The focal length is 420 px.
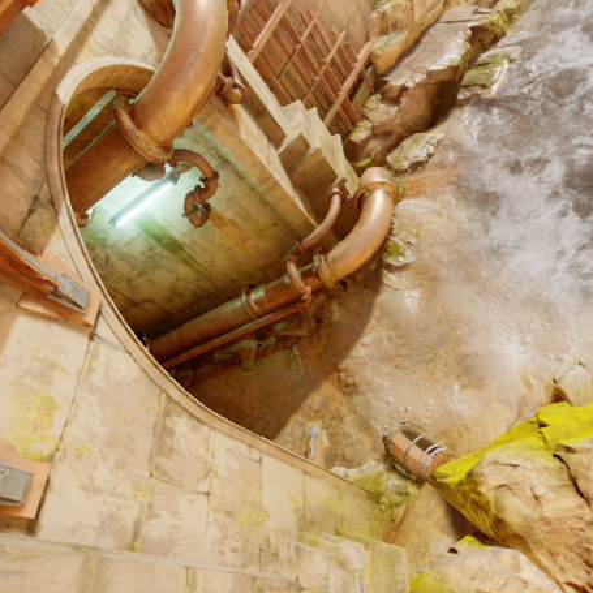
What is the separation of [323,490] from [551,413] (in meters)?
2.76

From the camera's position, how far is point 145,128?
439 cm

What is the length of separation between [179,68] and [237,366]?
5.40m

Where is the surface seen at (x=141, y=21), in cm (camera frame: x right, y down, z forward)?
(-169, -293, 478)

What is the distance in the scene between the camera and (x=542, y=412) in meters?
4.86

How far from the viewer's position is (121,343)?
272 cm

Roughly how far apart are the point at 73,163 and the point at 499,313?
595cm

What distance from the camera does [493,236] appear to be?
7.22 m

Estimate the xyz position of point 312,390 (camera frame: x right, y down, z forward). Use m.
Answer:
(0.26, 1.66, 7.14)

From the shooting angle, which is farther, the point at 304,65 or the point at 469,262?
the point at 304,65

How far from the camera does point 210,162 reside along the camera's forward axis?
6.07 meters

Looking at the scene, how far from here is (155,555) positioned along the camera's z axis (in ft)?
7.43

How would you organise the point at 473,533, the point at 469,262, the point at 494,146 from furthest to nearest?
the point at 494,146, the point at 469,262, the point at 473,533

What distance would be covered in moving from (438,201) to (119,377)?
6956 millimetres

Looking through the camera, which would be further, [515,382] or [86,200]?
[515,382]

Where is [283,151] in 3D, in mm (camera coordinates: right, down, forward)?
(-230, -2217, 6846)

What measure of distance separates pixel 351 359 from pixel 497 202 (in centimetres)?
365

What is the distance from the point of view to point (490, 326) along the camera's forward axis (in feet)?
20.2

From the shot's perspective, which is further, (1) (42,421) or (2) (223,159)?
(2) (223,159)

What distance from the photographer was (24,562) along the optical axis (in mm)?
1558

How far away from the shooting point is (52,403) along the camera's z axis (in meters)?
2.15

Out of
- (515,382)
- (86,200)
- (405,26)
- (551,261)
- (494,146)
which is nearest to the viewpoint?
(86,200)

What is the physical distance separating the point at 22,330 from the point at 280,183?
4.86 m
